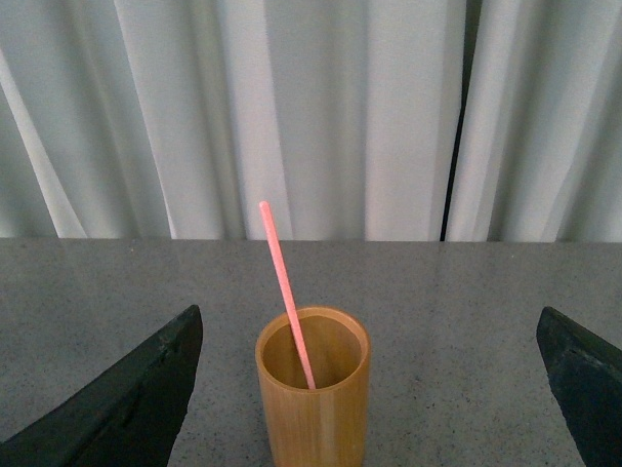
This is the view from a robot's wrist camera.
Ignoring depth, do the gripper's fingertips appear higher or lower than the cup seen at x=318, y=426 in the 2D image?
Higher.

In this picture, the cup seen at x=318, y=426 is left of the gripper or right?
Left.

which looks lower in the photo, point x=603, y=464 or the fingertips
Point x=603, y=464.

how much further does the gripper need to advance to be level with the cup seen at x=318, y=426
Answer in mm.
Approximately 92 mm.

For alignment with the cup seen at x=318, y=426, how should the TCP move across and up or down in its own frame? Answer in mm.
15 mm to the left and 181 mm down.

